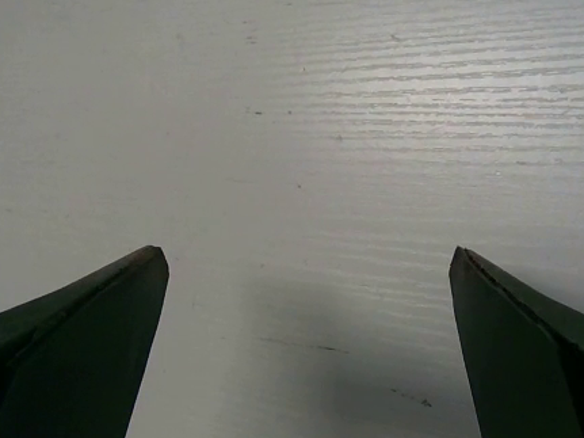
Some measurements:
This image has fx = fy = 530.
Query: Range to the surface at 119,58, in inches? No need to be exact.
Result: Somewhere near 10 in.
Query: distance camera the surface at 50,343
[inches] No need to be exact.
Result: The depth is 4 in.
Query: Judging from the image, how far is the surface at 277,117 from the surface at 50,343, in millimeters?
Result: Around 139 mm, point to point.
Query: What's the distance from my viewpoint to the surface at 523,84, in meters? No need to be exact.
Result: It's 0.17 m away.
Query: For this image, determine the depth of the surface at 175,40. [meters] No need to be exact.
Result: Depth: 0.23 m.
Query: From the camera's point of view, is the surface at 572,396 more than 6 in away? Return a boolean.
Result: False
